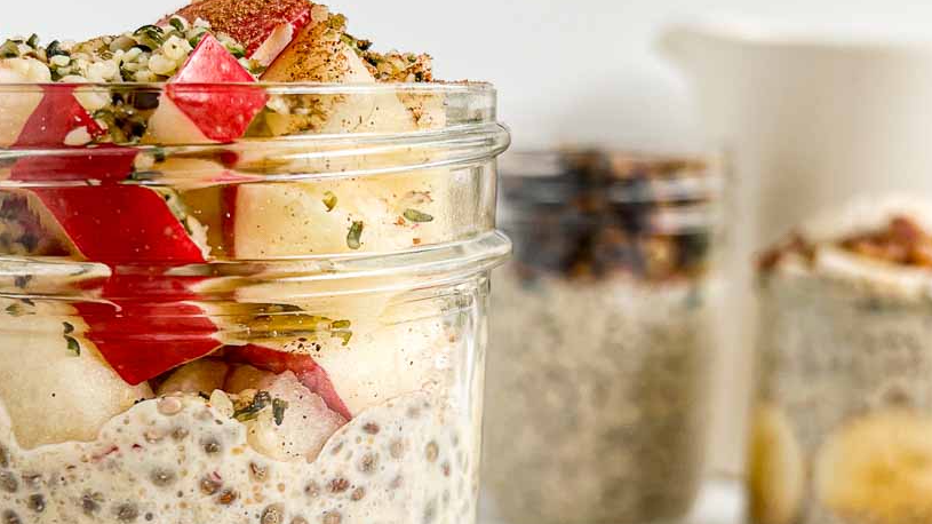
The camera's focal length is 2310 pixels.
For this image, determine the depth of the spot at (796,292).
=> 0.557 m.
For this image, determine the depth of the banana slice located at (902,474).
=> 0.543 m.
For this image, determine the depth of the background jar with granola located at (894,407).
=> 0.543 m.
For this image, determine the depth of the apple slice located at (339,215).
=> 0.300 m.
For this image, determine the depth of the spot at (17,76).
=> 0.300 m.
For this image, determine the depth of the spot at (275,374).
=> 0.298 m.
